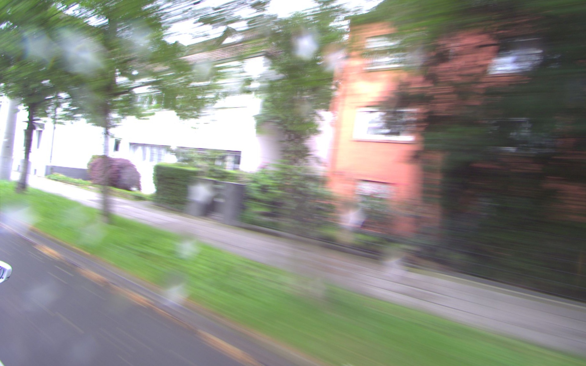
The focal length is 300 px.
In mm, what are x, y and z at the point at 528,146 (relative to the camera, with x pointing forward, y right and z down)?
(5295, 4123, -755)

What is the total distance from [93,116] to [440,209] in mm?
10003

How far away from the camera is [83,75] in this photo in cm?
790

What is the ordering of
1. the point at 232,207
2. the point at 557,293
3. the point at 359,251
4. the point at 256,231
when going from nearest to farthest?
1. the point at 557,293
2. the point at 359,251
3. the point at 256,231
4. the point at 232,207

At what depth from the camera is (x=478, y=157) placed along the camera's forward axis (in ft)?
18.3

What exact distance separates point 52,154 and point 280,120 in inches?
968

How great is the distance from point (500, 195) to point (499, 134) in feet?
5.11

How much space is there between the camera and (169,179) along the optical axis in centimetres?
1217

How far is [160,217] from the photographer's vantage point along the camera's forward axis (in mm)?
10083

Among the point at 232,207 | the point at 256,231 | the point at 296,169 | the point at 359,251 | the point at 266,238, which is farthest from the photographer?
the point at 232,207

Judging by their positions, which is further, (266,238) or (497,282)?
(266,238)

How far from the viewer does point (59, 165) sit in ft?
71.9

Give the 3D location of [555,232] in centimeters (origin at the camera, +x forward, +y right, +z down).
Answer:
(550, 476, 72)

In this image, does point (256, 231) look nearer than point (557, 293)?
No

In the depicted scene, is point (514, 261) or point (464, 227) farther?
point (464, 227)

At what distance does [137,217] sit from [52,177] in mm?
15701

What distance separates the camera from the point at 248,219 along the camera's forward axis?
30.7 feet

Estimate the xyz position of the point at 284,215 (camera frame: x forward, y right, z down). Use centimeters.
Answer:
(874, -28, 67)

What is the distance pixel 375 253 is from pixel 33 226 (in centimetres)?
755

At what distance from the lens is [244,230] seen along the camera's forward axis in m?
9.14

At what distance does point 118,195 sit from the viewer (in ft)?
48.0

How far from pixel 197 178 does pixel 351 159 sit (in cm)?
625

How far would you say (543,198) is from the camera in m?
5.50
